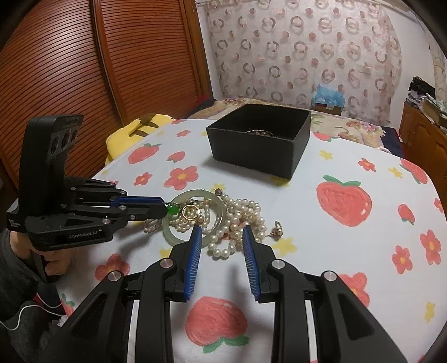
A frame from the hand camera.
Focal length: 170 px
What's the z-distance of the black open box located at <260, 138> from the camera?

It's 20.3 cm away.

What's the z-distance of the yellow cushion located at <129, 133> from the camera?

It's 64.5 cm away.

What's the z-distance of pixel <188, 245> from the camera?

It's 9.2 cm away.

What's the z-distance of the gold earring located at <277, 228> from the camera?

It's 15.7 cm away.

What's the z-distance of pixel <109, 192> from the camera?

It's 16.3 cm away.

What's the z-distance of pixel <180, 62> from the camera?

It's 102.0 cm away.

